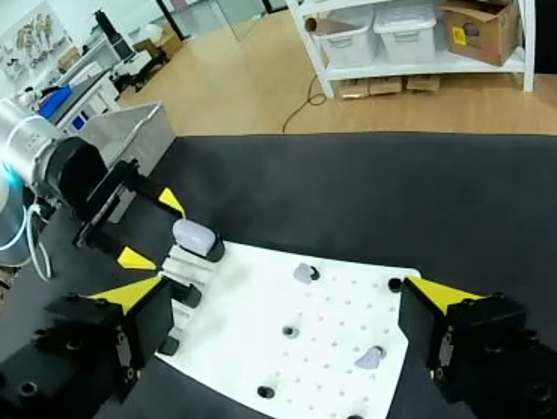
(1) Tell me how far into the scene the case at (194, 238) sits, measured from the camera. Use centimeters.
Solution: 32.6
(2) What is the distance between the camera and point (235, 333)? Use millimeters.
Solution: 294
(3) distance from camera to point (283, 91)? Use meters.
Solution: 1.988
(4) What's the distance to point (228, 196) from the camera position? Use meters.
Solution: 0.431
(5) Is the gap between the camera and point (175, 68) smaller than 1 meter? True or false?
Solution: False
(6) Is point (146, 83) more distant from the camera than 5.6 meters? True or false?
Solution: False
